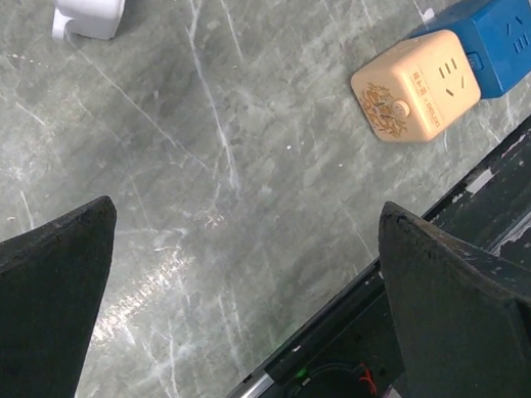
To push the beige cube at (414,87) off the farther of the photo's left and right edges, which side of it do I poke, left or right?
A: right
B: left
A
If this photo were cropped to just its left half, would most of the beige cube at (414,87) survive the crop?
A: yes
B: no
B
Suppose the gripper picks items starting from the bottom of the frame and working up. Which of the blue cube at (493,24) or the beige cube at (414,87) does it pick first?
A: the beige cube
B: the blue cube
A
